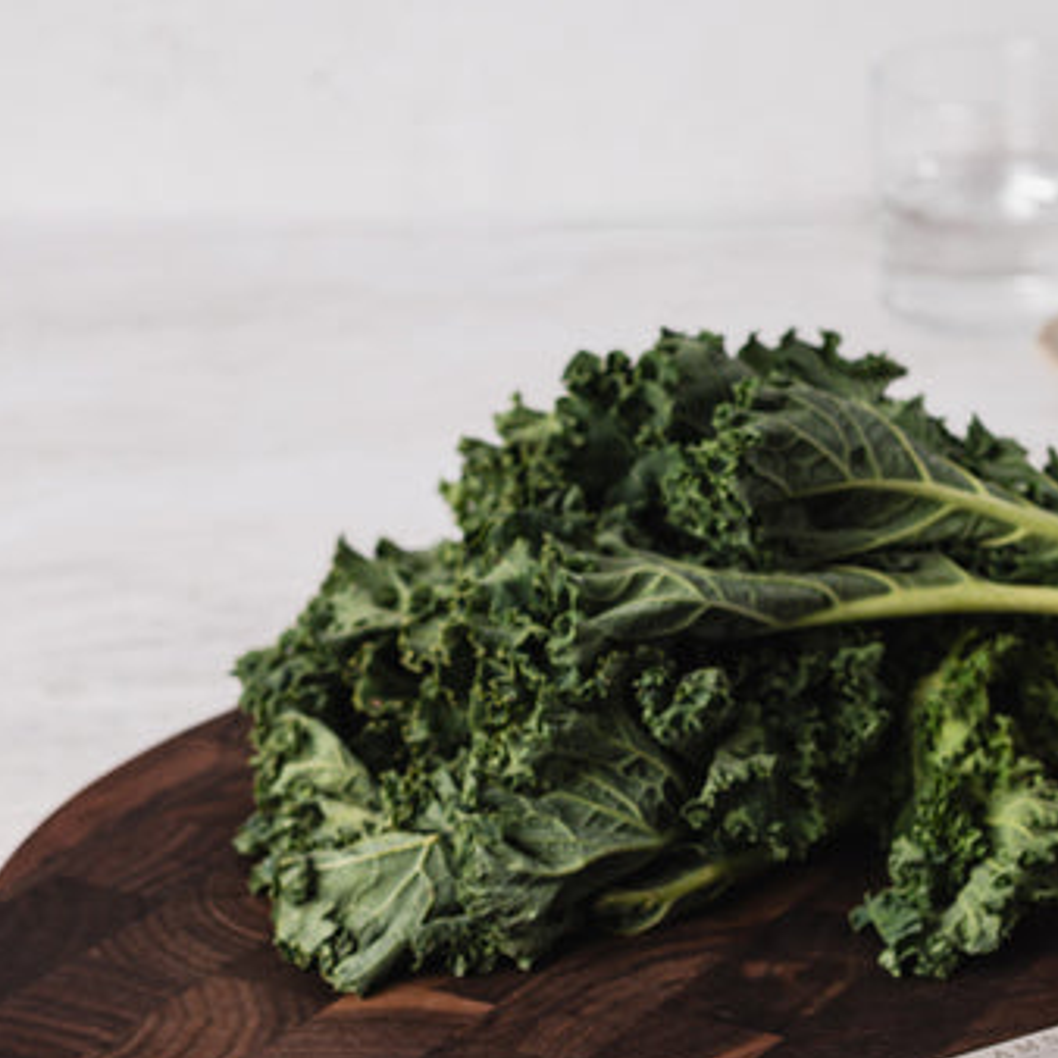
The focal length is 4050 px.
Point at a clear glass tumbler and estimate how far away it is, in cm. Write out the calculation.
Position in the image: (987, 179)
Edges: (981, 42), (996, 320)
Size in pixels = √((996 − 981)² + (320 − 42)²) = 278 px
True size ≈ 9.6 cm
Distance from the camera = focal length × true size ÷ size in pixels = 4050 × 9.6 ÷ 278 = 139.9 cm
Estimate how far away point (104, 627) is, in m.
1.206
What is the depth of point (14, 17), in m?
1.491
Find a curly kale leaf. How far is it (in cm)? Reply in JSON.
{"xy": [690, 671], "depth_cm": 89.3}
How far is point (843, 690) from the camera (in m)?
0.897
